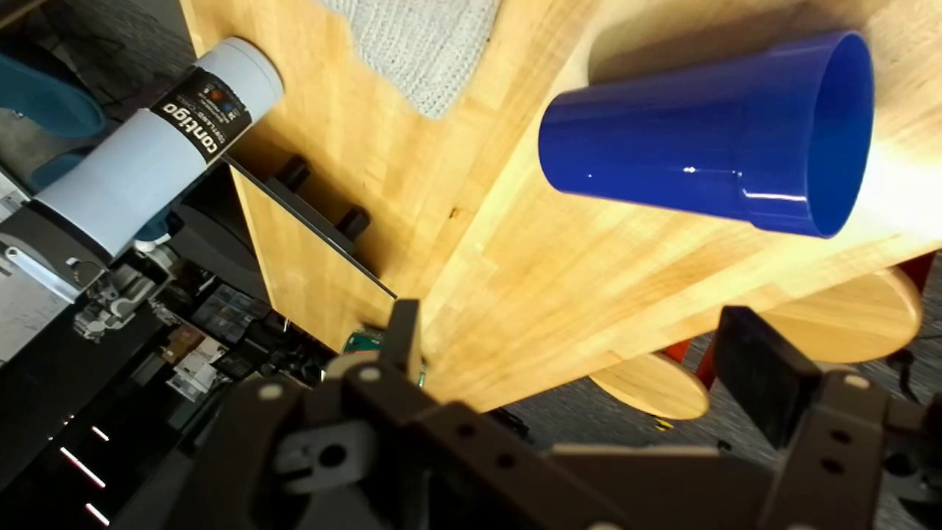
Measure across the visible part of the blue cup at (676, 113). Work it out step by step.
Physical size ≈ 15.8 cm
Endpoints: (557, 97), (869, 139)
Size in pixels = √((869 − 557)² + (139 − 97)²) = 315 px
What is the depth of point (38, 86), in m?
3.136
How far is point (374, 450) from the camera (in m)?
0.111
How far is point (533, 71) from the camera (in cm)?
36.3
